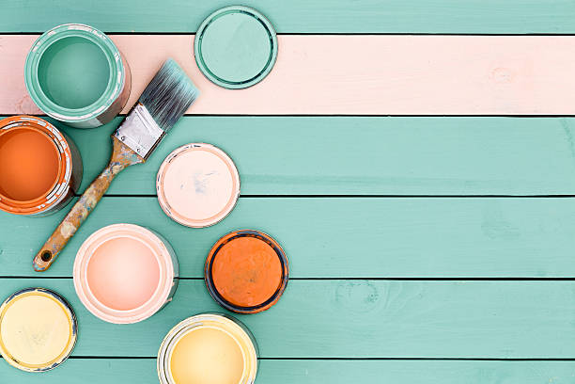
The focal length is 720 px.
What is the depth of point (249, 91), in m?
0.762
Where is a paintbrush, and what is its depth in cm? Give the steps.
Location: (128, 148)
Endpoints: (36, 270), (184, 72)
Size in pixels = √((184 - 36)² + (270 - 72)²) = 247 px
Actual size ≈ 25.4 cm
Distance from the camera = focal length · actual size / size in pixels = 720 · 25.4 / 247 = 74.0 cm
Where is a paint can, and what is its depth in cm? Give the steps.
Location: (77, 75)
Endpoints: (35, 42), (120, 110)
Size in pixels = √((120 - 35)² + (110 - 42)²) = 109 px
Actual size ≈ 10.9 cm
Distance from the camera = focal length · actual size / size in pixels = 720 · 10.9 / 109 = 72.0 cm
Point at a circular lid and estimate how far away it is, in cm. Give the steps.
Location: (197, 184)
Endpoints: (176, 220), (219, 149)
Size in pixels = √((219 - 176)² + (220 - 149)²) = 83 px
Actual size ≈ 8.7 cm
Distance from the camera = focal length · actual size / size in pixels = 720 · 8.7 / 83 = 75.5 cm
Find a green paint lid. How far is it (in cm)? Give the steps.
Location: (236, 47)
Endpoints: (198, 66), (272, 26)
Size in pixels = √((272 - 198)² + (66 - 26)²) = 84 px
Actual size ≈ 8.9 cm
Distance from the camera = focal length · actual size / size in pixels = 720 · 8.9 / 84 = 76.3 cm
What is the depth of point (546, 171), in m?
0.770
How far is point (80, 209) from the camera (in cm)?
73.8
